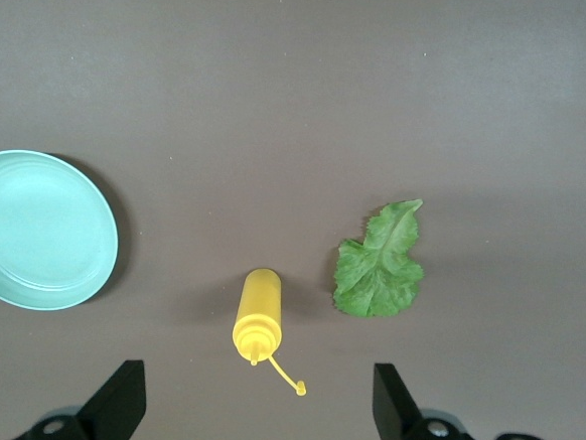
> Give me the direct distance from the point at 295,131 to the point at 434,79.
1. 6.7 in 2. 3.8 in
1.
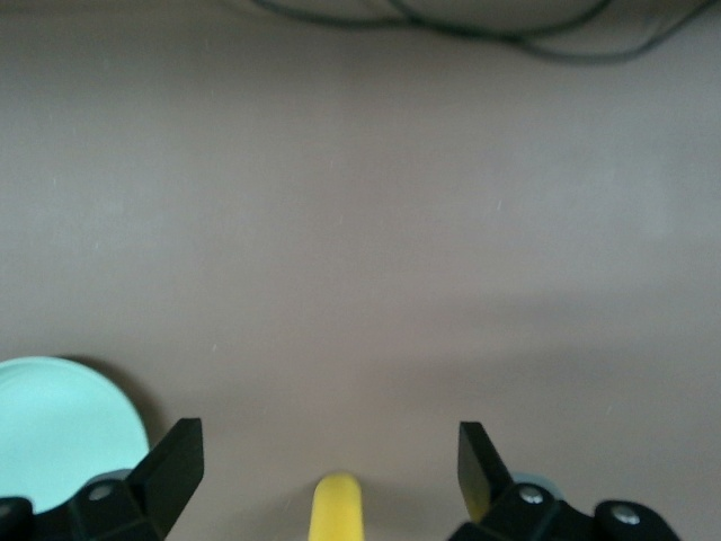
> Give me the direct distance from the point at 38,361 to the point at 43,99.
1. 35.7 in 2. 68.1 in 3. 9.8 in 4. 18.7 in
3.
